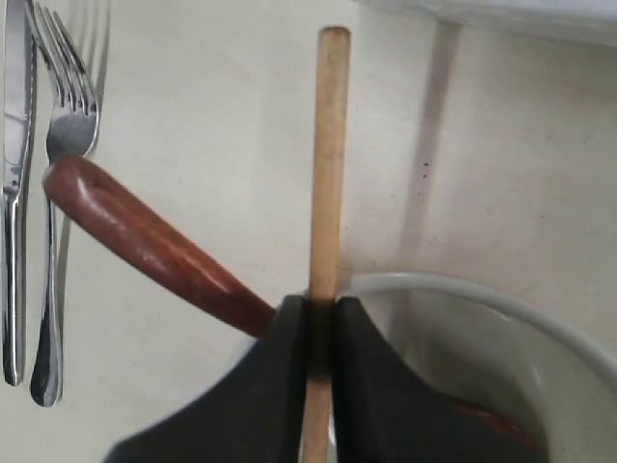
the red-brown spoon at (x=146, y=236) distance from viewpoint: 11 cm.
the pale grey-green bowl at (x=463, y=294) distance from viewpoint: 17 cm.
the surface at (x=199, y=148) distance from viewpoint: 20 cm.
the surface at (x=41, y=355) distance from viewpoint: 26 cm.
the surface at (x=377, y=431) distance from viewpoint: 6 cm.
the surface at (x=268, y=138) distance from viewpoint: 18 cm.
